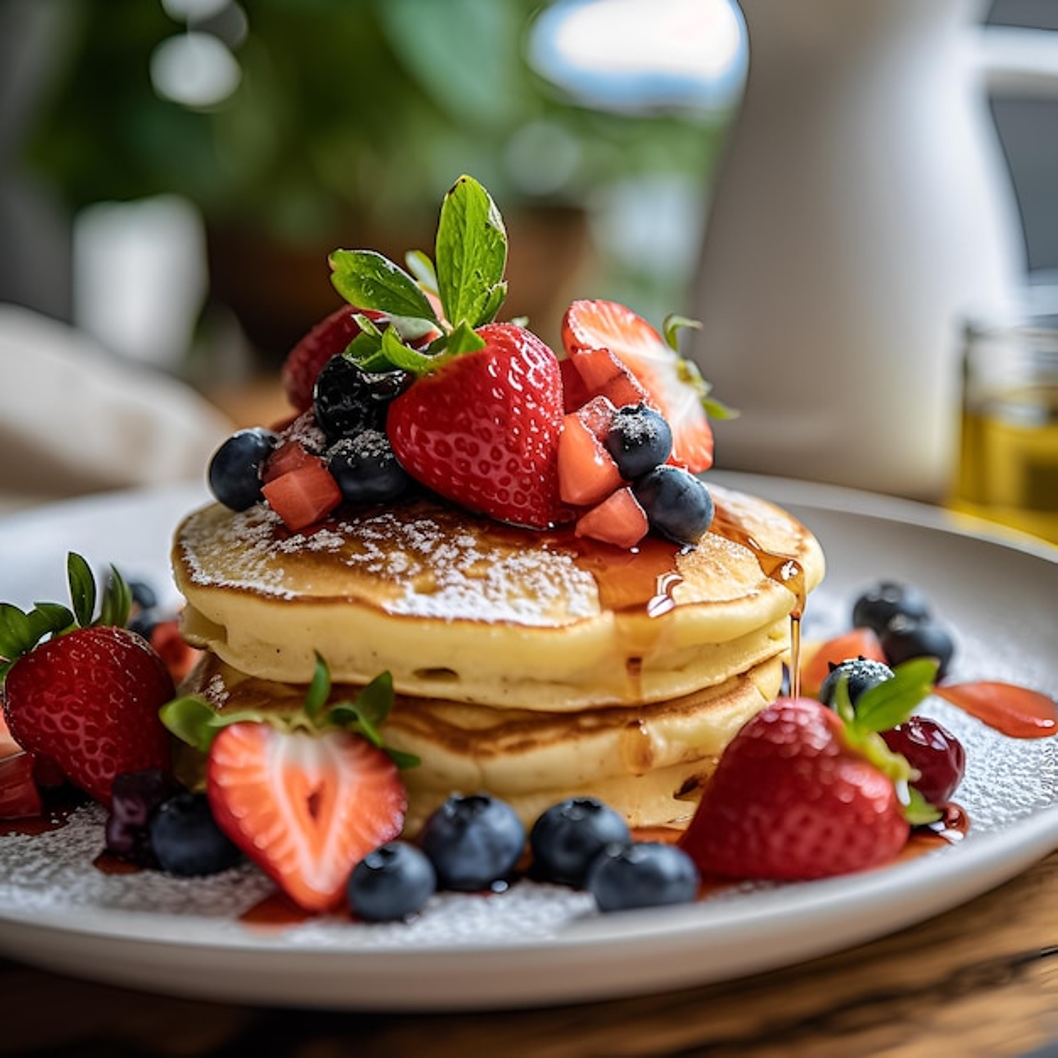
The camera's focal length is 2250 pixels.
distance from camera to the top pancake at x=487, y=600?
350 mm
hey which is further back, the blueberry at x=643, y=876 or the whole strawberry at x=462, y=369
the whole strawberry
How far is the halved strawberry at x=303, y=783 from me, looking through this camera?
330 mm
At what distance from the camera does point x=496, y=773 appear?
350 mm
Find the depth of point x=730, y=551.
379 mm
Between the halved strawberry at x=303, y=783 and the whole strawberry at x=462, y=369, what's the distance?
75 mm
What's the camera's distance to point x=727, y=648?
370 mm
